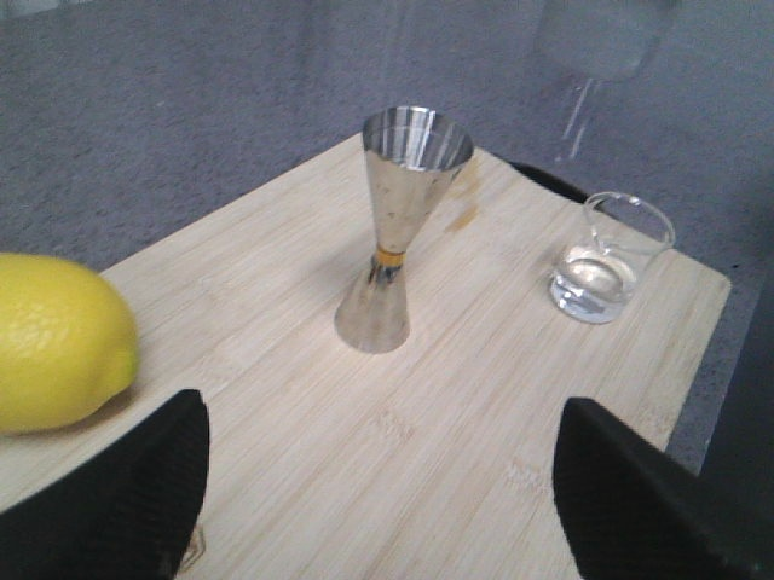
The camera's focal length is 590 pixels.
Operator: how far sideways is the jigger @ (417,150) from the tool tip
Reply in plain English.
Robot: For the fingers to line up with the jigger @ (417,150), the hand should shift 1.6 cm to the right.
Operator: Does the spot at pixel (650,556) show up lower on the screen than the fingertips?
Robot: Yep.
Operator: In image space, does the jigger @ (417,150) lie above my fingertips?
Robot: Yep.
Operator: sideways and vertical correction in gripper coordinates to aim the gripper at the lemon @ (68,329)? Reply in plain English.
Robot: The alignment correction needed for the lemon @ (68,329) in the gripper's own frame is 11.3 cm to the left and 2.5 cm down.
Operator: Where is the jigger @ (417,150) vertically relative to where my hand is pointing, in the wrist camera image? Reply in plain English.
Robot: The up/down offset of the jigger @ (417,150) from the tool axis, in the gripper's frame, is 2.8 cm up.
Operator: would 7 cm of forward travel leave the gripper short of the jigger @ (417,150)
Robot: yep
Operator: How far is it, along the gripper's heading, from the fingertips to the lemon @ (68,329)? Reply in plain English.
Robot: The approach depth from the fingertips to the lemon @ (68,329) is about 9.9 cm.
